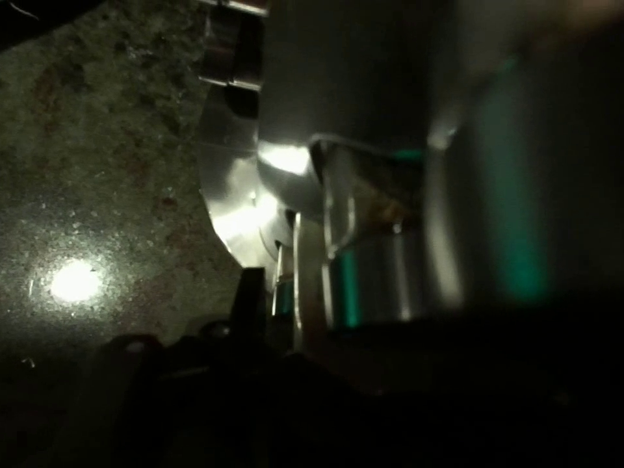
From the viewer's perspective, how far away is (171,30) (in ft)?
0.926

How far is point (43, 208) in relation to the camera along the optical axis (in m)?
0.256

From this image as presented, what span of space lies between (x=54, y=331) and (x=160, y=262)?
65 millimetres

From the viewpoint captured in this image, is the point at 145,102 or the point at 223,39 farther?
the point at 145,102

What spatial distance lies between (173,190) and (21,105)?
0.316 ft

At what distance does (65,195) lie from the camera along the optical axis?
0.259 meters

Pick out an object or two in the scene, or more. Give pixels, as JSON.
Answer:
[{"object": "jar", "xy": [373, 195]}]

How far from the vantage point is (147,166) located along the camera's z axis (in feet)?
0.877

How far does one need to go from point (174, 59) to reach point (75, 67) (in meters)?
0.056

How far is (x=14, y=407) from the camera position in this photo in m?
0.239

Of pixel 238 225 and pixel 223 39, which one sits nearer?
pixel 223 39

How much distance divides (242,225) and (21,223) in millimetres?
120

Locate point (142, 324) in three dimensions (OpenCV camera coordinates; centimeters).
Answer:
(-9.1, 4.8, 25.3)

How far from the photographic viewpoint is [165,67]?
0.913 ft

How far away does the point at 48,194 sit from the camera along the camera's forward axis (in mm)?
258

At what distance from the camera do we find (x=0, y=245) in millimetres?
250

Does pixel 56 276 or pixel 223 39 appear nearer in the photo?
pixel 223 39

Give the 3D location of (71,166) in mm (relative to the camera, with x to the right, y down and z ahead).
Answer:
(-133, -37, 262)
